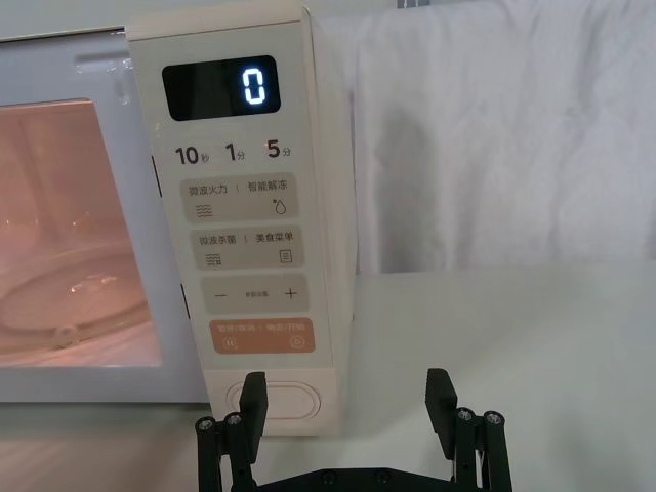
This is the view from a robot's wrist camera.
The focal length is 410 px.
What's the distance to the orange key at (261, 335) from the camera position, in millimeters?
227 mm.
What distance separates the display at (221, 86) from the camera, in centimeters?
18.1 cm.
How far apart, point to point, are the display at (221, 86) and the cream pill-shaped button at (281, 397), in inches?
6.9 in.
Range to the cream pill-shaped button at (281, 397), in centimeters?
24.3 cm.
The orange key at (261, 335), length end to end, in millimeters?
58 mm.
